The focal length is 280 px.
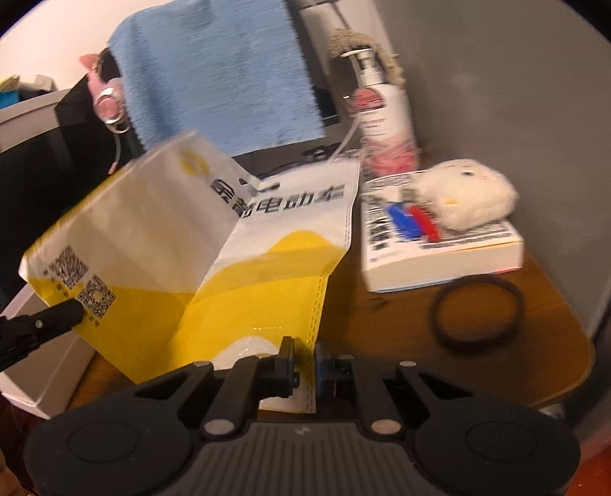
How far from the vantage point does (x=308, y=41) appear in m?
0.355

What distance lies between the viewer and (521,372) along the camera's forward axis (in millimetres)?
119

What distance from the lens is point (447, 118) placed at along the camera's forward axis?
0.297 meters

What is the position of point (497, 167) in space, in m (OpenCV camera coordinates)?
(0.189, -0.107, 0.215)

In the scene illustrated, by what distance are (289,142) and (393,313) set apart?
386mm

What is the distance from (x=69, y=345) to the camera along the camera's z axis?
248 mm

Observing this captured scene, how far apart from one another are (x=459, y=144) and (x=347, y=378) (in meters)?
0.337

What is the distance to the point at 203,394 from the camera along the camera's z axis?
76 mm

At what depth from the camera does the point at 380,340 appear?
17.9 cm

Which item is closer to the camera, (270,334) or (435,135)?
(270,334)

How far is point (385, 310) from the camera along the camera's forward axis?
0.199 metres

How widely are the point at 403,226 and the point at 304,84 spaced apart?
348mm

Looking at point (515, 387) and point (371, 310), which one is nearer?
point (515, 387)

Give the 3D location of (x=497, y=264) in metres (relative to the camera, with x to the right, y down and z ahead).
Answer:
(0.143, -0.010, 0.176)

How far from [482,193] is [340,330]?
0.145 m

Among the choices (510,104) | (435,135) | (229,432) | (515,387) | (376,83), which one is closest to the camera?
(229,432)

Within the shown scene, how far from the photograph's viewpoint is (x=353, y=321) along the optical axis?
20.2cm
